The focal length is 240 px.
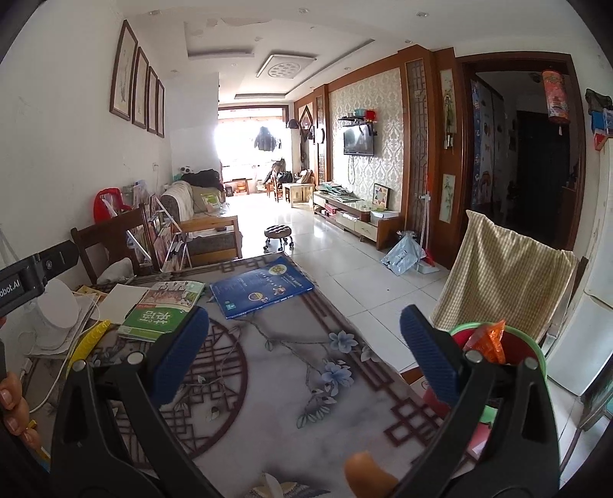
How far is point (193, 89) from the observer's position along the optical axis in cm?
273.2

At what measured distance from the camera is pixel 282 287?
2.095 feet

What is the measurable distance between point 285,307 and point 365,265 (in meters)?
1.920

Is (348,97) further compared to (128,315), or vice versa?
(348,97)

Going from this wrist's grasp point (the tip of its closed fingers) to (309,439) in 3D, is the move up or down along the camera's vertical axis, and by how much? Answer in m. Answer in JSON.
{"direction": "down", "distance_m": 0.252}

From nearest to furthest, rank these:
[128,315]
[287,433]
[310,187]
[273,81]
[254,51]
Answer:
[287,433]
[128,315]
[254,51]
[273,81]
[310,187]

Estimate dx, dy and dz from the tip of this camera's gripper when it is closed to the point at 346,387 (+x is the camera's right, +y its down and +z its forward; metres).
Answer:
(0.069, 0.214, 0.211)

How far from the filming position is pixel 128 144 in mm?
1345

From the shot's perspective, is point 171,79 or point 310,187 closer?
point 171,79

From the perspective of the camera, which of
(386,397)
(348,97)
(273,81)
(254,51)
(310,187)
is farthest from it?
(310,187)

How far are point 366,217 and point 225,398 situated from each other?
2.767m

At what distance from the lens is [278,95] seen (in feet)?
14.530

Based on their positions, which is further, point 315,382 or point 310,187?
point 310,187

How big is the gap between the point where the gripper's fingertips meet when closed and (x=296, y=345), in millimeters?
362

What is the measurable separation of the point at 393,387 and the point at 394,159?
281.3cm

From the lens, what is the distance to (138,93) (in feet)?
4.506

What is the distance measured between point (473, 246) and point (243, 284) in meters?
0.692

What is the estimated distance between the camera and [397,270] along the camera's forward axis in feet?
7.150

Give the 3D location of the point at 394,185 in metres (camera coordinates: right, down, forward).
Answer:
(1.117, -0.682, 2.747)

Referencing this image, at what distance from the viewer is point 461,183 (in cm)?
184.1

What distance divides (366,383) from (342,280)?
178.7 cm

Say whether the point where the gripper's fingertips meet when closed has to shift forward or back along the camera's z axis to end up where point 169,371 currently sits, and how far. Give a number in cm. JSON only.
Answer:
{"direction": "back", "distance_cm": 6.1}

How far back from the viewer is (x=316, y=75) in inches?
125.06

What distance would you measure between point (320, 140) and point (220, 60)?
243.5 cm

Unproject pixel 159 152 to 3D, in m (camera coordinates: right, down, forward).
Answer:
(-1.826, -1.103, 2.416)

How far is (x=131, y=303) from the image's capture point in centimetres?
53.2

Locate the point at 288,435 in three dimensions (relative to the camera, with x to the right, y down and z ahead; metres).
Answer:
(-0.024, 0.286, 0.256)
